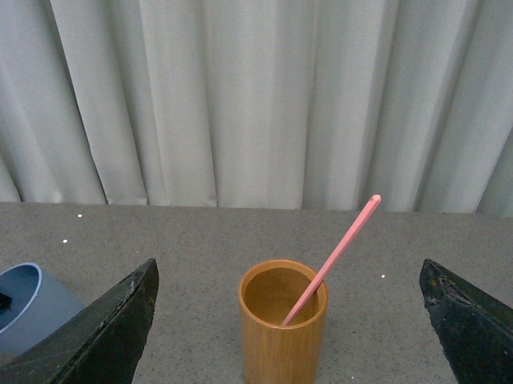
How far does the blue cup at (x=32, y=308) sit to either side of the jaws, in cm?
Roughly 23 cm to the left for the blue cup at (x=32, y=308).
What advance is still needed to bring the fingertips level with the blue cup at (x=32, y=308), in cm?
The blue cup at (x=32, y=308) is 14 cm ahead.
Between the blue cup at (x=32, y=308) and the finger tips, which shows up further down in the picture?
In the picture, the blue cup at (x=32, y=308) appears further down.
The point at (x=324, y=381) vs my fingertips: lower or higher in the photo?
In the photo, the point at (x=324, y=381) appears lower than the fingertips.
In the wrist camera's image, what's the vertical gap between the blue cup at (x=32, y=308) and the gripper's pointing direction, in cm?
Jog 18 cm down.
